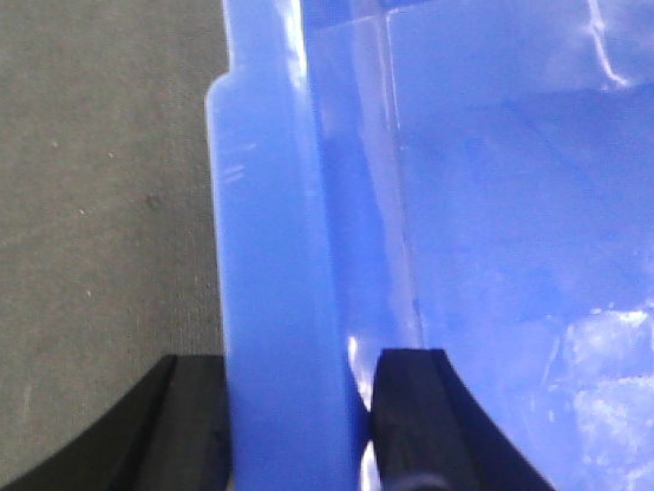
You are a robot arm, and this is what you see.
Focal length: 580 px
**Question:** What's the depth to the point at (161,420)? In inches, please. Leave out the unit.
**Answer:** 3

**Question:** How far into the scene is the point at (164,372), counting from the camera? In inches, please. Leave out the unit.
**Answer:** 4

**Question:** Estimate the camera's range to the point at (70,233). In inches, please. Leave out the unit.
**Answer:** 14

**Question:** I'd like to know the distance between the point at (164,372) and the point at (7,387). In inches, please. Leave out the unit.
**Answer:** 12

**Question:** Which of the point at (463,113) and the point at (7,387) is the camera farther from?
**Answer:** point at (7,387)

